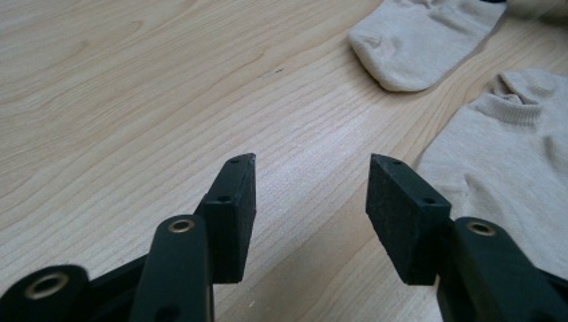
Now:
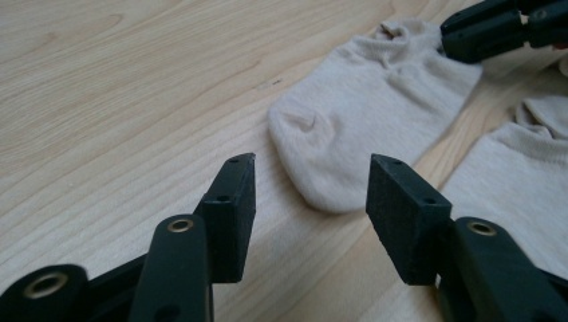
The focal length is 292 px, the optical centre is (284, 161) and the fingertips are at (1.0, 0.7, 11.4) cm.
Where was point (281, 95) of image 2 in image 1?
[285, 82]
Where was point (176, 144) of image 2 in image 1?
[196, 126]
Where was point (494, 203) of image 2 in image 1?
[471, 161]
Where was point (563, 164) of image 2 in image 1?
[531, 125]
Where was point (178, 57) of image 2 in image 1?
[193, 54]
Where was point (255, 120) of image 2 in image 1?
[261, 103]
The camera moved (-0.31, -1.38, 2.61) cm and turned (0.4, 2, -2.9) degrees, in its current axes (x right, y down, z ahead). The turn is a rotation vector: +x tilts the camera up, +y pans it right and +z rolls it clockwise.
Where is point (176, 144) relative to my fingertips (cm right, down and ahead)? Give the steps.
Match in image 1: (196, 126)
Lens distortion: small
Corrected for the turn = (196, 126) rotated by (-0.4, -2, 2.9) degrees = (187, 123)
Shift in y = 123 - 144 = -21 px
Pixels from centre = 123 - 161 = -38 px
Depth = (focal length * move down - pixels from centre * move ahead) / shift = (292 * (-1.38) - (-38) * 2.61) / (-21) = (-402.96 - (-99.18)) / (-21) = -303.78 / (-21) = 14.5 cm
Right of the camera = (x - centre x) * depth / focal length = (176 - 284) * 14.5 / 292 = -5.4 cm
Down from the camera = (y - centre y) * depth / focal length = (144 - 161) * 14.5 / 292 = -0.8 cm
Offset = (right, down, depth) - fingertips = (-5.4, -0.8, 14.5) - (1.0, 0.7, 11.4) = (-6.4, -1.5, 3.1) cm
Between the fingers? no
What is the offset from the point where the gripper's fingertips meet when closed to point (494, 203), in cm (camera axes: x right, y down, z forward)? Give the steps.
Match in image 1: (471, 161)
Lens distortion: small
Corrected for the turn = (471, 161) rotated by (-0.4, -2, 2.9) degrees = (457, 172)
Shift in x = 457 - 494 = -37 px
Pixels from centre = 457 - 284 = 173 px
Depth = (focal length * move right - pixels from centre * move ahead) / shift = (292 * (-0.31) - 173 * 2.61) / (-37) = (-90.52 - 451.53) / (-37) = -542.05 / (-37) = 14.6 cm
Right of the camera: about 10.7 cm
Down from the camera: about 2.1 cm
Offset = (right, down, depth) - fingertips = (10.7, 2.1, 14.6) - (1.0, 0.7, 11.4) = (9.7, 1.4, 3.2) cm
Between the fingers? no
